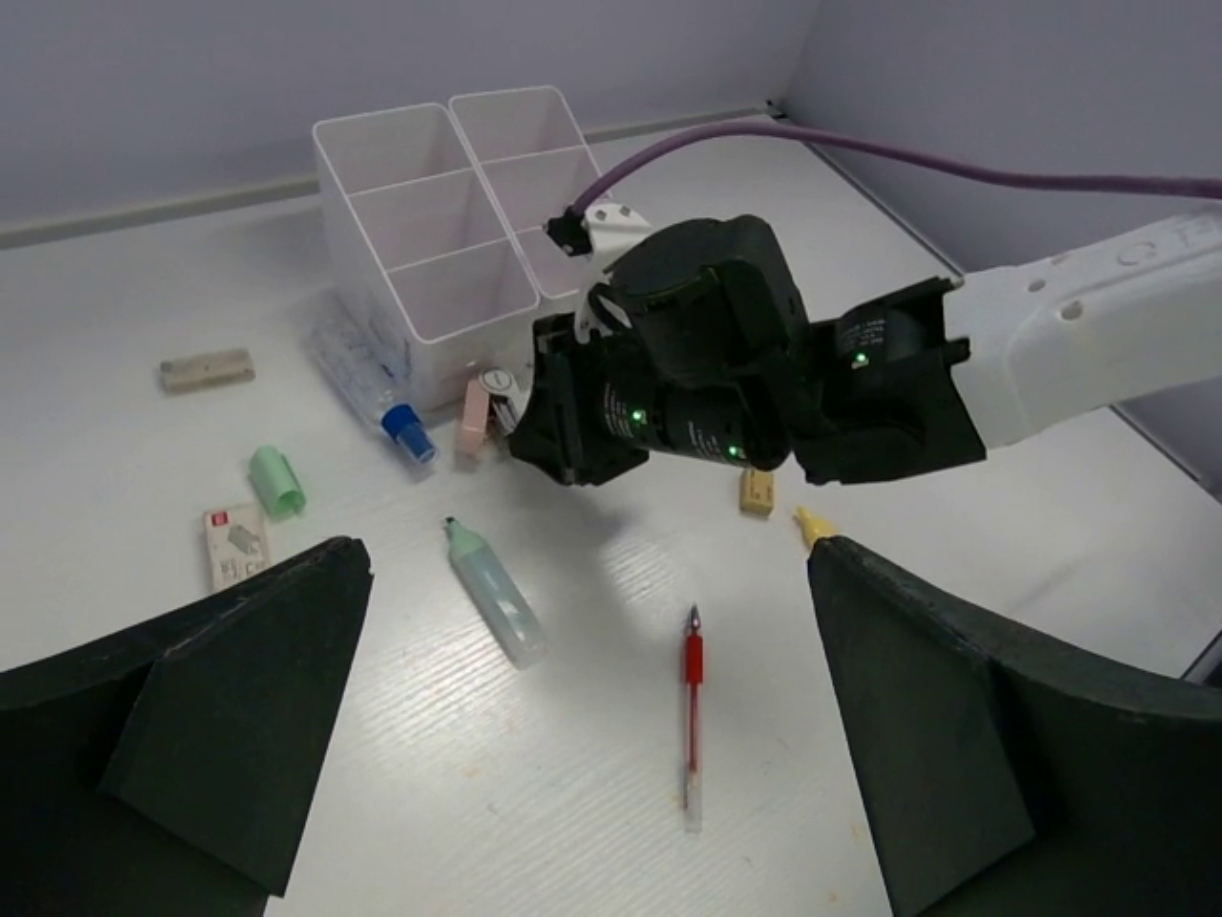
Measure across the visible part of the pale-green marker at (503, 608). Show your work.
Physical size ~ 10.4 cm
Edge pixels: (447, 521), (537, 660)
Size in pixels = sqrt((537 - 447)**2 + (660 - 521)**2) = 166 px
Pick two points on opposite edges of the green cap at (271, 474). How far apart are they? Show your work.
Physical size ~ 4.5 cm
Edge pixels: (258, 448), (291, 513)
Size in pixels = sqrt((291 - 258)**2 + (513 - 448)**2) = 73 px
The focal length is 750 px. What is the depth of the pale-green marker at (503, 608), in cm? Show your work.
Depth = focal length * physical size / size in pixels = 750 * 10.4 / 166 = 47.0 cm
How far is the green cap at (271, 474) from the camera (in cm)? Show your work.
Depth = focal length * physical size / size in pixels = 750 * 4.5 / 73 = 46.2 cm
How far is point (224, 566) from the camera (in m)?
0.412
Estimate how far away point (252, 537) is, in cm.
42.5
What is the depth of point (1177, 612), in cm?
57.4
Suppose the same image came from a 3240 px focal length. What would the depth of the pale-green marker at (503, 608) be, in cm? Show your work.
Depth = focal length * physical size / size in pixels = 3240 * 10.4 / 166 = 203.0 cm
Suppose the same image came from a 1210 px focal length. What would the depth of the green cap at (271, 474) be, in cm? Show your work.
Depth = focal length * physical size / size in pixels = 1210 * 4.5 / 73 = 74.6 cm
